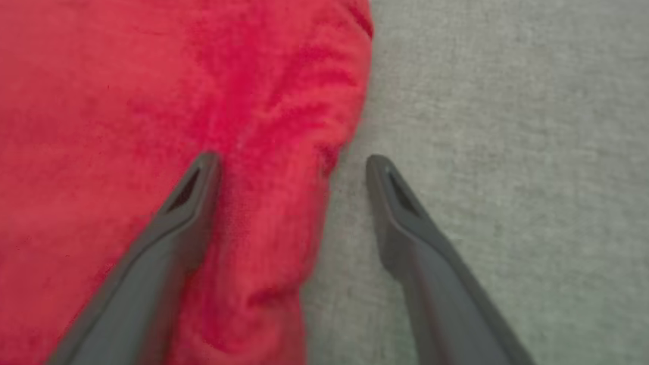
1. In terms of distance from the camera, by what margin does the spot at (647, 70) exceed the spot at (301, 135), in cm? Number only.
2.6
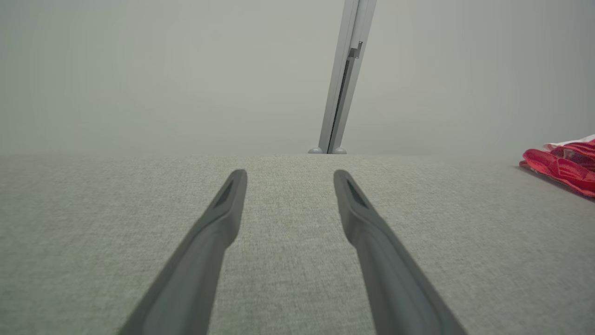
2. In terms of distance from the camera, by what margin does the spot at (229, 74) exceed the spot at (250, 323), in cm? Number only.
38.3
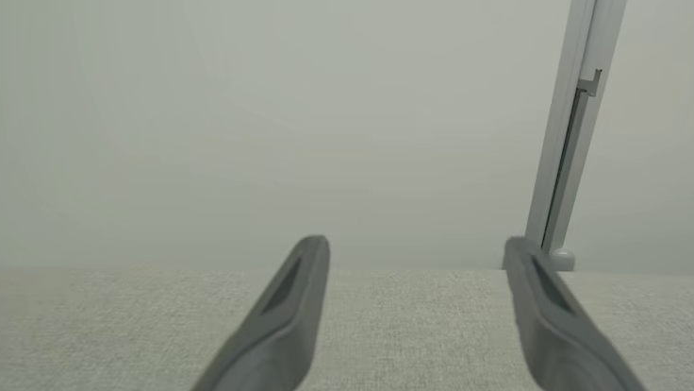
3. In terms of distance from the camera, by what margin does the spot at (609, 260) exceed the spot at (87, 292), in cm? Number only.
30.2
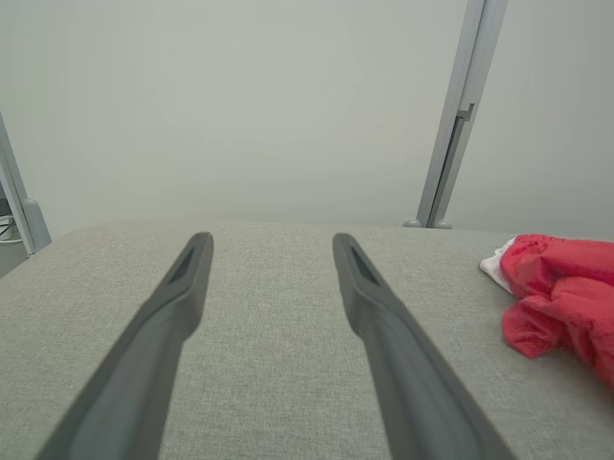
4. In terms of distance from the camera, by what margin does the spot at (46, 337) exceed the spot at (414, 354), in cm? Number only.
17.5
